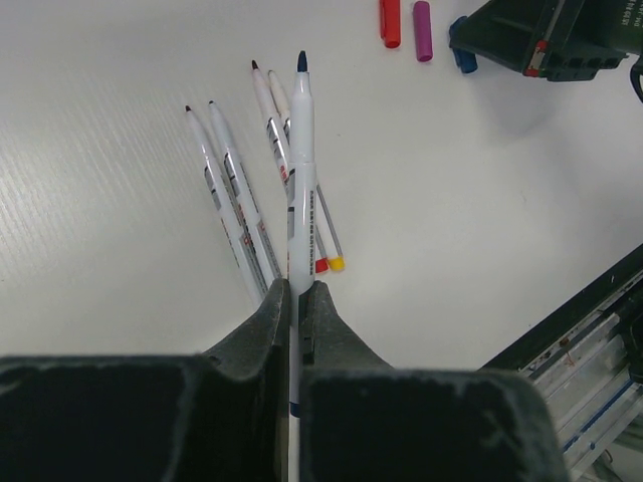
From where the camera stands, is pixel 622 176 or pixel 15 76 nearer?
pixel 15 76

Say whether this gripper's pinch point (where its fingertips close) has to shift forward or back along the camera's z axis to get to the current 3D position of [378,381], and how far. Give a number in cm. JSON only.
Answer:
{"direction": "back", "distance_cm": 11.6}

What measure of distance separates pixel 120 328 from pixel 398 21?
0.876 feet

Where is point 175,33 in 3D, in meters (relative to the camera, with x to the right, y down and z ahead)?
(-0.083, -0.121, 0.223)

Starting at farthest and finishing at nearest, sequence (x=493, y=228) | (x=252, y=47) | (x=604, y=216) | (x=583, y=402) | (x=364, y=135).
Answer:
(x=604, y=216), (x=583, y=402), (x=493, y=228), (x=364, y=135), (x=252, y=47)

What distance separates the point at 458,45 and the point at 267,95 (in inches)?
6.40

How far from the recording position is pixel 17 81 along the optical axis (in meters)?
0.191

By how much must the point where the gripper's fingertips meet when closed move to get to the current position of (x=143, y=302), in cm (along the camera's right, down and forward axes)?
(-9.3, 1.2, 5.4)

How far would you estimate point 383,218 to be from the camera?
26.5 centimetres

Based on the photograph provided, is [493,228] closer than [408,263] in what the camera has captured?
No

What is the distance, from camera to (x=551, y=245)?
327 millimetres

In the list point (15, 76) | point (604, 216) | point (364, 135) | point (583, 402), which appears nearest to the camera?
point (15, 76)

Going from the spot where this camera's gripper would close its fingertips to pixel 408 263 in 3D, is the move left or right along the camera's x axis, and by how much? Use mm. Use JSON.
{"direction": "right", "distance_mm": 59}

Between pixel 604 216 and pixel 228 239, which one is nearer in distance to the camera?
pixel 228 239

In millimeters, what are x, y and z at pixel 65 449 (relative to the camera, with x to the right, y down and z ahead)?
(-20, 16, 30)

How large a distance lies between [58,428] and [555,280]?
1.201 feet

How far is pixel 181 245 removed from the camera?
0.701 ft

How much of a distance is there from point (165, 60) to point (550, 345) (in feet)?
1.163

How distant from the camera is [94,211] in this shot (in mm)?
199

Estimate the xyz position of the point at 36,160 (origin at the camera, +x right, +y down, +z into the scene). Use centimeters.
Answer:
(-14.0, -4.1, 19.1)

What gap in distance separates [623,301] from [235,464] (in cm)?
42.2

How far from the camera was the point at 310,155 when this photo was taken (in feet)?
0.440

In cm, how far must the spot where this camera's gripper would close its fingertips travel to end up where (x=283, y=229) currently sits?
9.5

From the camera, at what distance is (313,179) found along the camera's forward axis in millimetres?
136

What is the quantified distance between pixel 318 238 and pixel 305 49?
12.5 centimetres

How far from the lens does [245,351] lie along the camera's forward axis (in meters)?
0.082

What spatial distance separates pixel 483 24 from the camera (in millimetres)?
278
